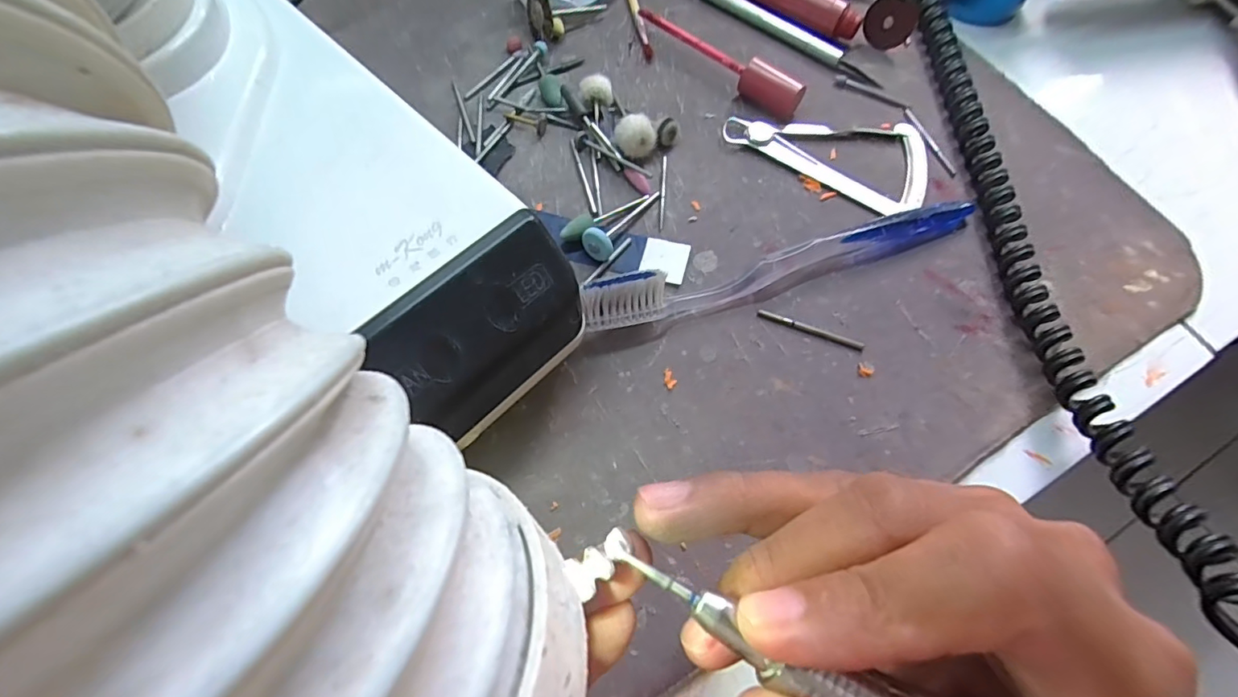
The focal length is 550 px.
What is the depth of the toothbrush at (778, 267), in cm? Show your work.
Opposite edges: (583, 310), (967, 223)
Actual size across the line of sight ≈ 16.3 cm
Apparent size = √((967 − 583)² + (310 − 223)²) = 394 px
Distance from the camera = focal length × actual size ÷ apparent size = 550 × 16.3 ÷ 394 = 22.8 cm
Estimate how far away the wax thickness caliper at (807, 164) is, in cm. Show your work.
Opposite edges: (723, 139), (926, 146)
Actual size across the line of sight ≈ 9.9 cm
Apparent size = √((926 − 723)² + (146 − 139)²) = 203 px
Distance from the camera = focal length × actual size ÷ apparent size = 550 × 9.9 ÷ 203 = 26.8 cm
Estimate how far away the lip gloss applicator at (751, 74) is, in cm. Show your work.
Opposite edges: (639, 13), (798, 106)
Actual size across the line of sight ≈ 9.3 cm
Apparent size = √((798 − 639)² + (106 − 13)²) = 184 px
Distance from the camera = focal length × actual size ÷ apparent size = 550 × 9.3 ÷ 184 = 27.8 cm
